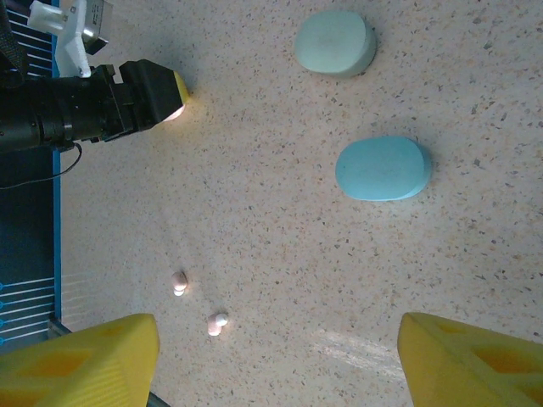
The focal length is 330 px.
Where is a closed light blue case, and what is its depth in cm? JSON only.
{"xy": [382, 168], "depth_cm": 20.7}
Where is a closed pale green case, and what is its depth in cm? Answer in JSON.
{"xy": [335, 43], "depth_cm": 22.7}
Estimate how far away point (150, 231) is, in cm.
43.6
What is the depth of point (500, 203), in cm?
18.9
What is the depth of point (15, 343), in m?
0.674
